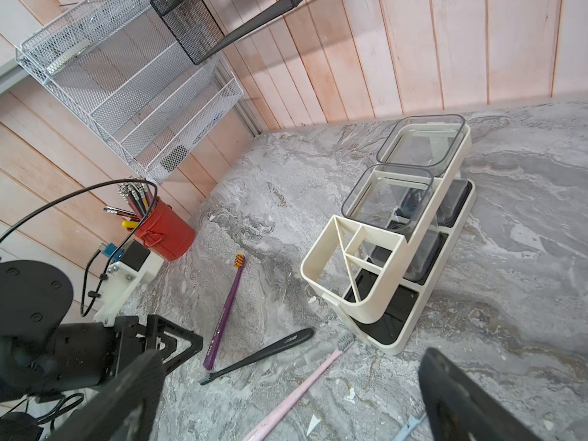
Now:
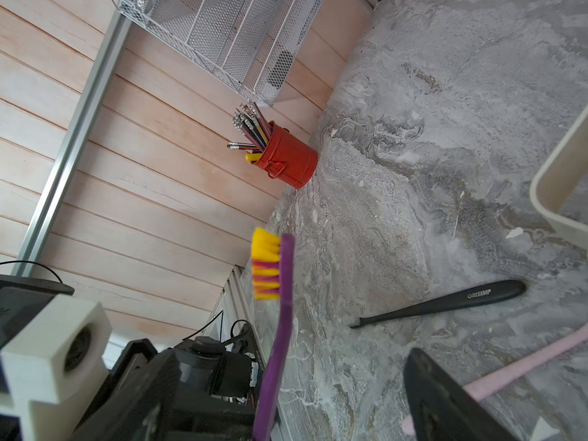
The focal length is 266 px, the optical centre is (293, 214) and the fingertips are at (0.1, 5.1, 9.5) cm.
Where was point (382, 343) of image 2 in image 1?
[225, 392]
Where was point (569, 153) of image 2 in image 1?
[319, 252]
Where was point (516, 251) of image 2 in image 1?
[312, 310]
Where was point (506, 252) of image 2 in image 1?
[307, 312]
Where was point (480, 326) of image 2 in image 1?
[289, 362]
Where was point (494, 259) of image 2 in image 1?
[301, 317]
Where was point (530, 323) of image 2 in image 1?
[314, 355]
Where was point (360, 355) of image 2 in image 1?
[205, 408]
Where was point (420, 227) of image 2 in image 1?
[264, 296]
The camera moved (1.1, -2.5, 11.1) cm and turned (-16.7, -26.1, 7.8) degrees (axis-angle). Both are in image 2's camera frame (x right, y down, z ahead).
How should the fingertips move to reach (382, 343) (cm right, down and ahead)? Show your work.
Match in image 1: (225, 392)
Lens distortion: small, but non-square pixels can throw off triangulation
Depth ≈ 29.9 cm
Right of the camera ≈ 10.1 cm
Down from the camera ≈ 13.6 cm
From the fingertips = (right, down, depth) - fingertips = (10.1, 13.6, 29.9) - (0.1, 5.1, 9.5) = (10.0, 8.5, 20.4) cm
Is that point where the fingertips would close? no
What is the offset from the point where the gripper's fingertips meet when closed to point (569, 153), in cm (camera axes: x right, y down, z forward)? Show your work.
Match in image 1: (319, 252)
Lens distortion: small
With the camera's turn undone = (319, 252) rotated by (16.7, 26.1, -7.8) degrees = (458, 158)
Disparity in x = 458 - 569 = -111 px
Pixels from centre = 458 - 293 = 165 px
Depth = (focal length · move right - pixels from centre · move ahead) / disparity = (266 · 1.1 - 165 · 11.1) / (-111) = (292.6 - 1831.5) / (-111) = -1538.9 / (-111) = 13.9 cm
Right of the camera ≈ 14.5 cm
Down from the camera ≈ -3.0 cm
From the fingertips = (right, down, depth) - fingertips = (14.5, -3.0, 13.9) - (0.1, 5.1, 9.5) = (14.4, -8.1, 4.4) cm
Is that point where the fingertips would close? no
